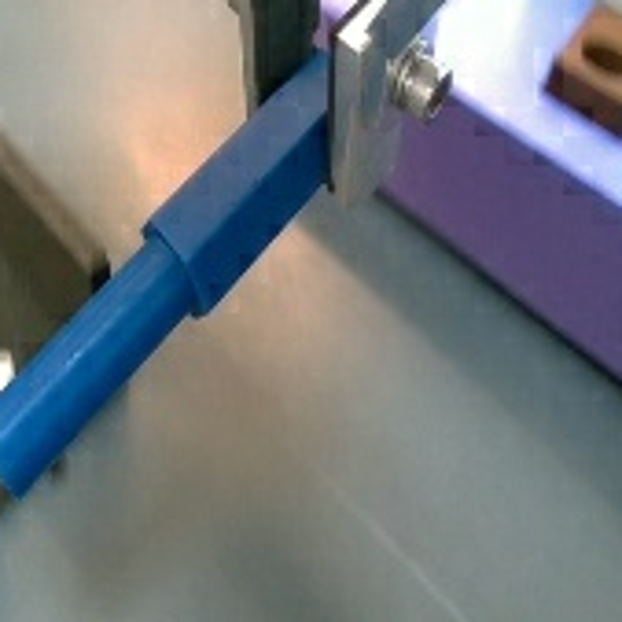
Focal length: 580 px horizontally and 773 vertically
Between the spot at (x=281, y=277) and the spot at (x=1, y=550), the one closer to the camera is the spot at (x=1, y=550).
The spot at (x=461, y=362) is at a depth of 215 millimetres.
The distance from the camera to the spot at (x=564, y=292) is 212 millimetres.
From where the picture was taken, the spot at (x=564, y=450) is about 203 millimetres away.
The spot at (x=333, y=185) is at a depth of 142 millimetres.
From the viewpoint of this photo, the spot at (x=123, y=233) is 225 millimetres away.
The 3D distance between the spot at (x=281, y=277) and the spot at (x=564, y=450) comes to 111 millimetres.
